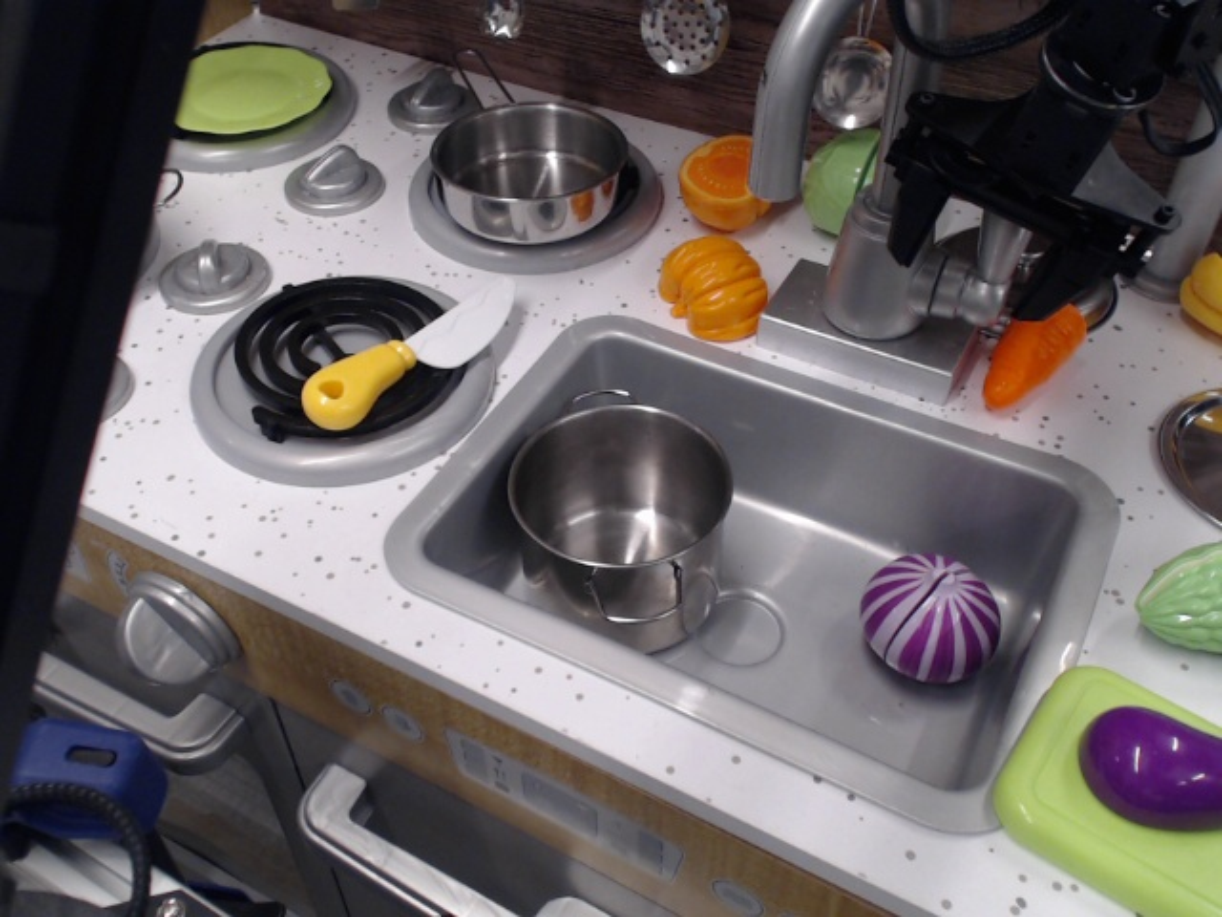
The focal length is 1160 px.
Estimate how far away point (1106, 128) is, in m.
0.380
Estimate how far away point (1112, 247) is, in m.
0.416
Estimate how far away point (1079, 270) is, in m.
0.425
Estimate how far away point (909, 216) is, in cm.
44.4
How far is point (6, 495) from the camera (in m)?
0.150
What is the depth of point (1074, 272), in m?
0.427
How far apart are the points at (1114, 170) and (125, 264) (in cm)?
36.9
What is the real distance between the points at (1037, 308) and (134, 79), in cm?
38.7
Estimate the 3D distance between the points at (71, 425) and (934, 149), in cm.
35.0
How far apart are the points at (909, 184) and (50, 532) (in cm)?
35.0
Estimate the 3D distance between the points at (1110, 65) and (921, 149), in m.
0.079
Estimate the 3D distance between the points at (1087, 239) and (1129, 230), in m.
0.014
